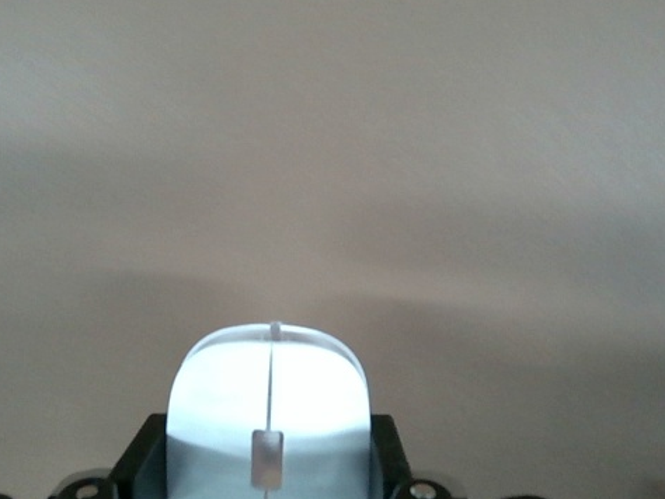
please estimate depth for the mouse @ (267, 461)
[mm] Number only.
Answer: 131
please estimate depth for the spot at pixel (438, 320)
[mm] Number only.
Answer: 236
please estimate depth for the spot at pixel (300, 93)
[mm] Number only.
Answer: 220
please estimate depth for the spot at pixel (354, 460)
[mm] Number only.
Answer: 134
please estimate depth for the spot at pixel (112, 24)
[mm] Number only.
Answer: 214
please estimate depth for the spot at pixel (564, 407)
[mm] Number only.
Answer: 244
